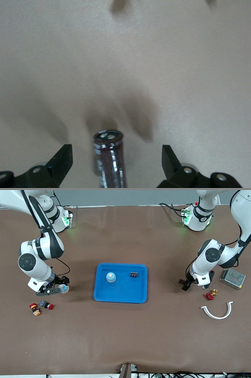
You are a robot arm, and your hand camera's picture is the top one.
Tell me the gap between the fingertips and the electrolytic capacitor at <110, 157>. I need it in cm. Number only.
2.6
